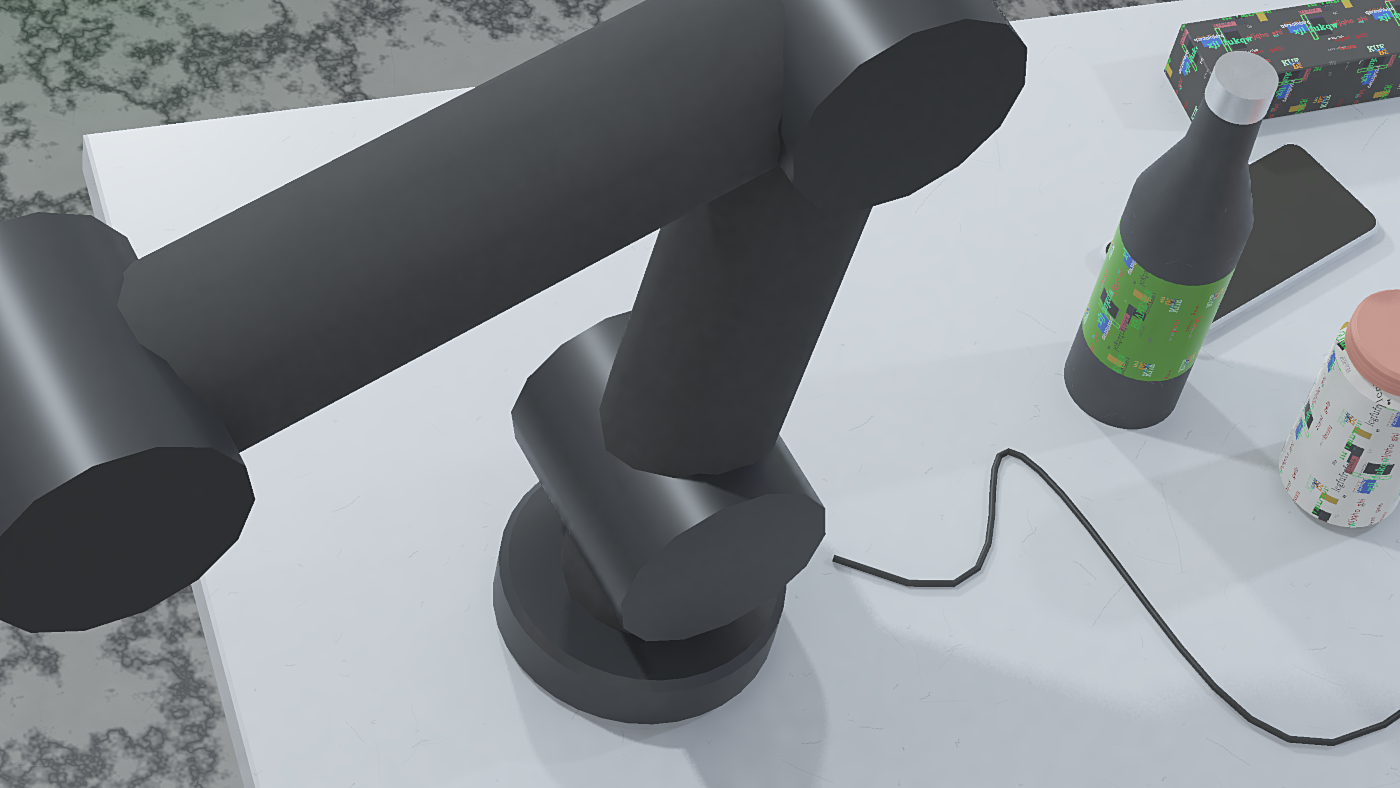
Of the point at (544, 682) and the point at (1120, 107), the one sitting further away is the point at (1120, 107).
The estimated distance from the point at (1120, 107) to the bottle at (1172, 256) is 0.26 m.
Seen from the camera, the bottle at (1172, 256) lies at a depth of 1.67 m.
Of the point at (984, 405) and the point at (130, 524), the one in front from the camera's view is the point at (130, 524).
